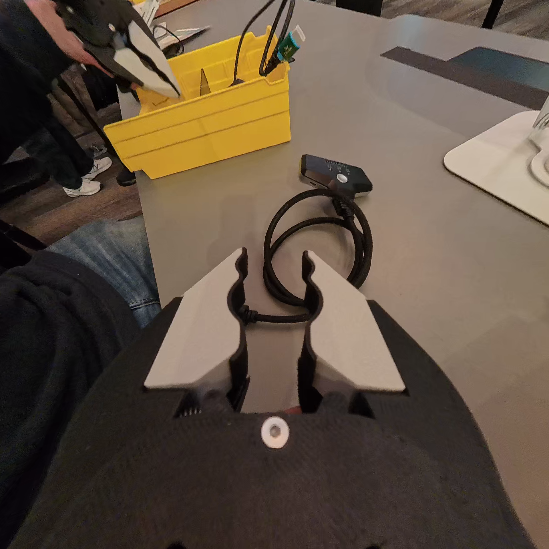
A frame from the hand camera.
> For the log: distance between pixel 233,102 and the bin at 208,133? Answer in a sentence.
The estimated distance from the bin at 208,133 to pixel 233,102 is 6.3 cm.
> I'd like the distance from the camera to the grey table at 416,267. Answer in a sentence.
The estimated depth of the grey table at 416,267 from the camera is 24.4 cm.
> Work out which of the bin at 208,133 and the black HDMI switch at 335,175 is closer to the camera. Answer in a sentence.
Between the bin at 208,133 and the black HDMI switch at 335,175, the lens is nearest to the black HDMI switch.
